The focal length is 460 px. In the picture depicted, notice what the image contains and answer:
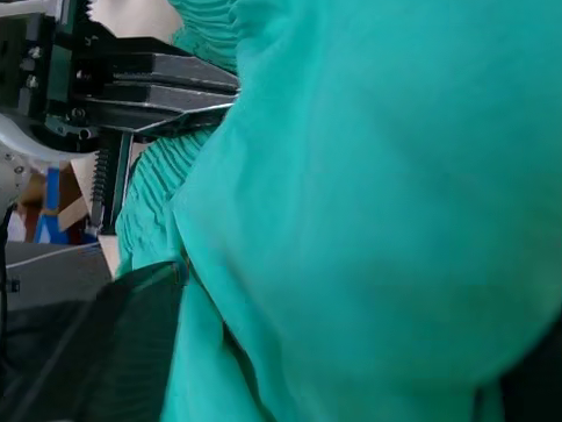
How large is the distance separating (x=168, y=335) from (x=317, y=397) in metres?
0.03

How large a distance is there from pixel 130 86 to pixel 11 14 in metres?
0.05

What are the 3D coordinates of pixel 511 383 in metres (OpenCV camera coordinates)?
(0.036, 0.027, 0.069)

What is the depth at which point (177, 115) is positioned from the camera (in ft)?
0.47

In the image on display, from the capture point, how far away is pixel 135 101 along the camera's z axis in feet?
0.50

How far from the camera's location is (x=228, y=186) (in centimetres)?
9.5

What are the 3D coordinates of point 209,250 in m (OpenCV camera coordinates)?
(-0.016, 0.009, 0.103)

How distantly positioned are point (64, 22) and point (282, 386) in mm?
141

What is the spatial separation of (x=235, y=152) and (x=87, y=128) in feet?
0.31

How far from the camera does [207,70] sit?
0.451ft

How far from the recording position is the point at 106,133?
0.17 metres

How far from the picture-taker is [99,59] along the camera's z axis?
15.8 cm

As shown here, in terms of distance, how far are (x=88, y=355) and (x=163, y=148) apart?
10.0 centimetres

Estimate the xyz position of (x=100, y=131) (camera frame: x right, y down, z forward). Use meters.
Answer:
(-0.067, -0.029, 0.172)

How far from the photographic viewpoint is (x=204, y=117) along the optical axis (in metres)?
0.14

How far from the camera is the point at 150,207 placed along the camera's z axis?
0.15 metres

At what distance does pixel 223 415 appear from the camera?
100mm

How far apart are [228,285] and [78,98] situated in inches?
4.04

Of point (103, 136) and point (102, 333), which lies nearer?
point (102, 333)
